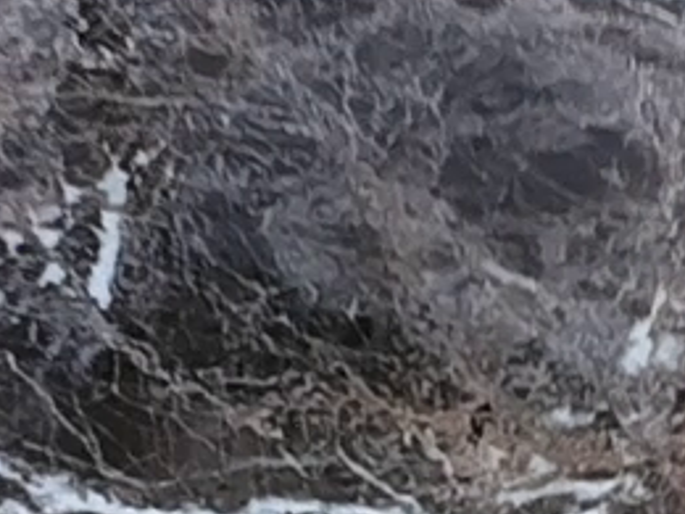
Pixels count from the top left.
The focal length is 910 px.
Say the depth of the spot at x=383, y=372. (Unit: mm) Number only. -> 233
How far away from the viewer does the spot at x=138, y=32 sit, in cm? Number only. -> 25.8
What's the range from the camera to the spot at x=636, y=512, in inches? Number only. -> 8.9
